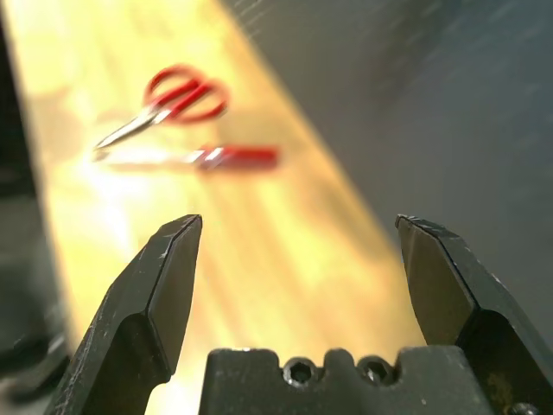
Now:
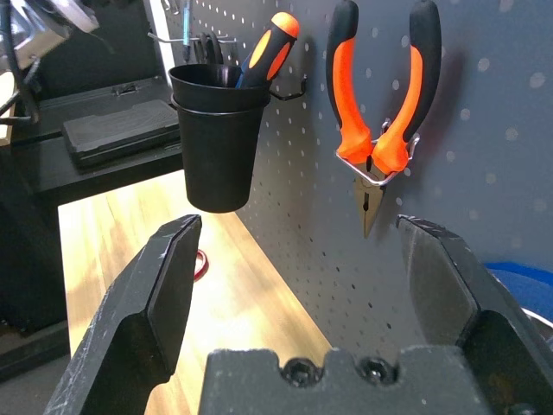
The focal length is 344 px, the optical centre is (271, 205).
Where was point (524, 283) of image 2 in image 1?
out of view
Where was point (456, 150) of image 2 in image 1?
out of view
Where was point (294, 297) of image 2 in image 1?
[331, 164]
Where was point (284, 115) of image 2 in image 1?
out of view
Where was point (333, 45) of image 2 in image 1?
out of view
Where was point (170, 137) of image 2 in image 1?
out of view
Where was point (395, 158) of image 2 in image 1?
out of view
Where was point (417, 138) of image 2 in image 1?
out of view
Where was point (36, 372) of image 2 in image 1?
out of view
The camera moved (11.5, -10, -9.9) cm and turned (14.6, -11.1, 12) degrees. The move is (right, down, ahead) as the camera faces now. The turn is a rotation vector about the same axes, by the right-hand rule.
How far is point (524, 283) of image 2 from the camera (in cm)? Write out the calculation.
Match in image 1: out of view, so can't triangulate
Estimated depth ≈ 16.3 cm
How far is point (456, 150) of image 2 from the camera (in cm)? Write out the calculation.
Match in image 1: out of view, so can't triangulate
Estimated depth ≈ 18.6 cm
